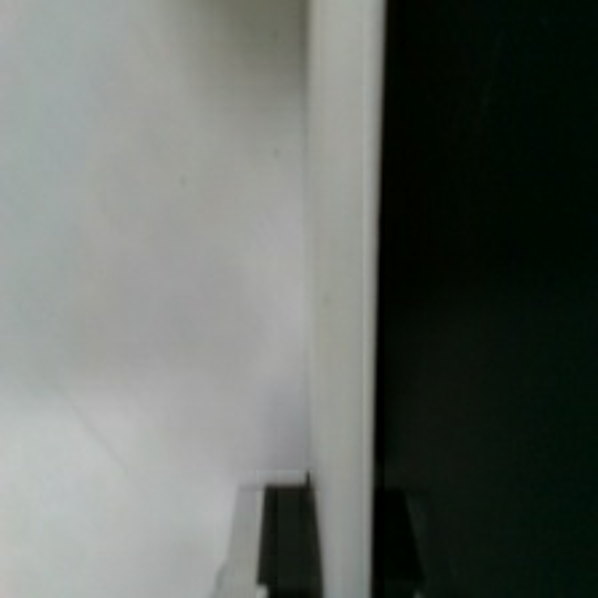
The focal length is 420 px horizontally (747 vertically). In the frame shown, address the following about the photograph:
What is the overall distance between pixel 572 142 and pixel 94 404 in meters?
0.092

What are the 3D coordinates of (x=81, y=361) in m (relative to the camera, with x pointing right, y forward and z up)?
(-0.035, 0.066, -0.006)

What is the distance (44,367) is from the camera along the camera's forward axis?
0.217 ft

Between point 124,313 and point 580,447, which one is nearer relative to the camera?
point 124,313

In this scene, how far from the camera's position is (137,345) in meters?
0.067

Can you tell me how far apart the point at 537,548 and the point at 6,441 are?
96 millimetres

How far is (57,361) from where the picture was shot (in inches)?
2.60

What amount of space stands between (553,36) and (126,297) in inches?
3.18

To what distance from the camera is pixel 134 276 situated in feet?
0.211

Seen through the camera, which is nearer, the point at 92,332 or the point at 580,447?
the point at 92,332

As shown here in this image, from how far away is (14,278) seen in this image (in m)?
0.063

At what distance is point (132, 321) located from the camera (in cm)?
6.6

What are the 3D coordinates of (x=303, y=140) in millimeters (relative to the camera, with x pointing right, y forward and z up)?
(0, 63, 13)

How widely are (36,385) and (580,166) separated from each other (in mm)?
102

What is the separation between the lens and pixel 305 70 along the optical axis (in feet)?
0.201

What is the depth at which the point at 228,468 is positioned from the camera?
72 mm

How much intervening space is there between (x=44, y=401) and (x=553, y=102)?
96 millimetres

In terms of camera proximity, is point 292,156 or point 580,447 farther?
point 580,447

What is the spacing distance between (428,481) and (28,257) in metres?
0.069

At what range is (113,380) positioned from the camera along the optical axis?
0.221 ft

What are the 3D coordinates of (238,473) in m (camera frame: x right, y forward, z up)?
(-0.011, 0.073, -0.017)
